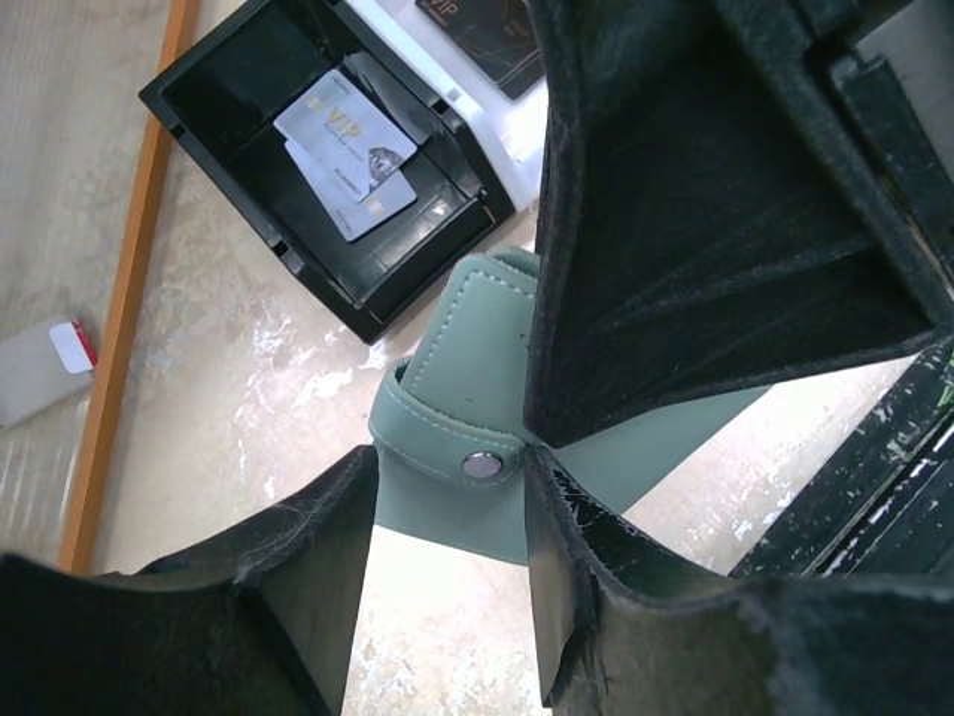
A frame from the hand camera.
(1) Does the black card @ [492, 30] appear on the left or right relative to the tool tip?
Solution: right
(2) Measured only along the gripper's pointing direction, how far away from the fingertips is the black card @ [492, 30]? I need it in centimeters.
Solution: around 34 cm
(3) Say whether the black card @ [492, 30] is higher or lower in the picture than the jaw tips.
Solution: higher
